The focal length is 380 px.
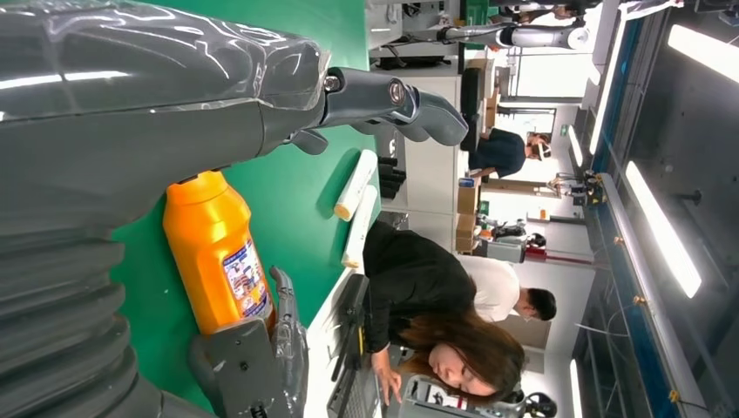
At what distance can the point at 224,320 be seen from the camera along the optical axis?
35.2 centimetres

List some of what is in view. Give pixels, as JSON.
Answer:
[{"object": "bottle", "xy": [218, 262]}]
